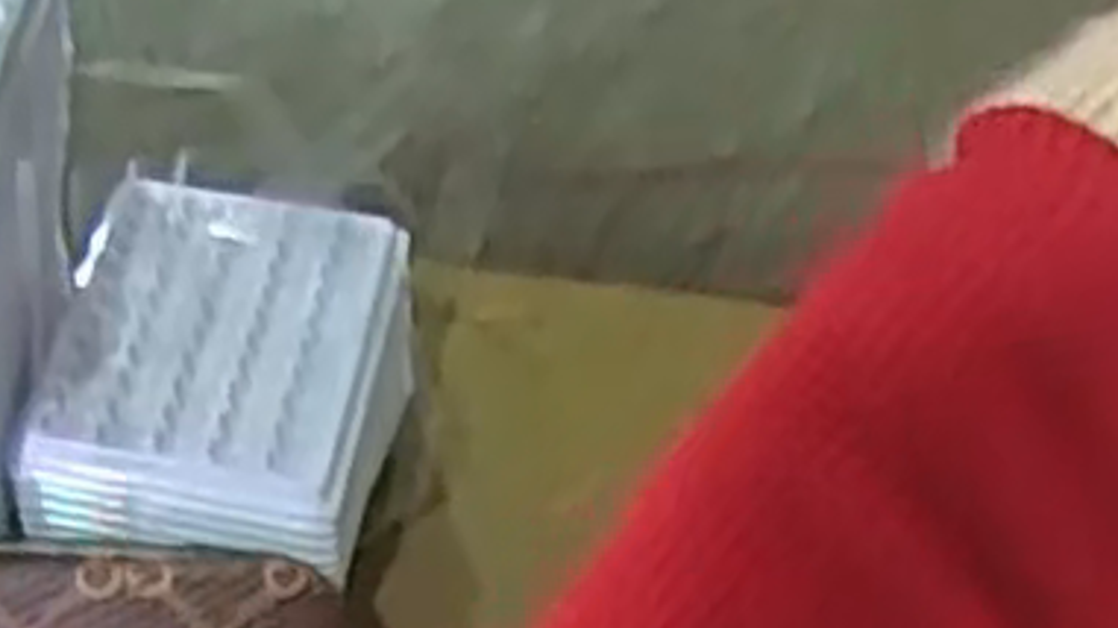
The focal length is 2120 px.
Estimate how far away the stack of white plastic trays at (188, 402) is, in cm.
61.1
